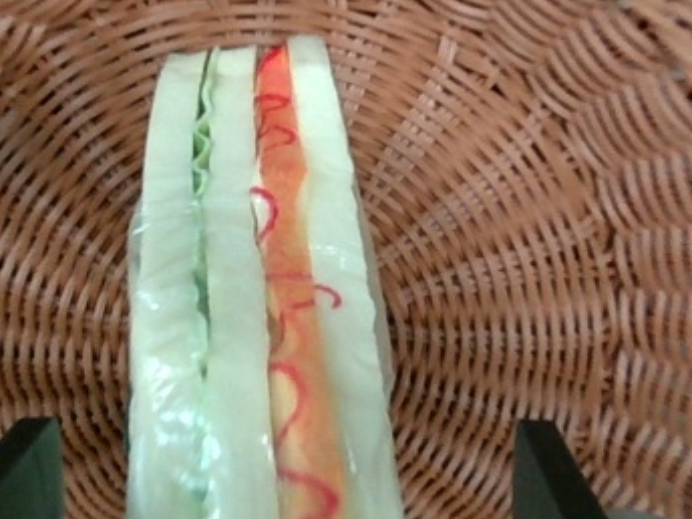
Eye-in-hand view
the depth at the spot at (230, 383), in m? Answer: I'd estimate 0.151 metres.
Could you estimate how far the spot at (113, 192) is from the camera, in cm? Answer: Estimated at 23.8 centimetres.
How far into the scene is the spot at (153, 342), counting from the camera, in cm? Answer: Its depth is about 15.9 centimetres.
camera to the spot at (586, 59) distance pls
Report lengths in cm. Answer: Approximately 21.0 centimetres.
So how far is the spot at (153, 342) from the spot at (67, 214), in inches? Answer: Roughly 3.9 inches.
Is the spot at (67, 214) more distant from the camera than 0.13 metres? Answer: Yes
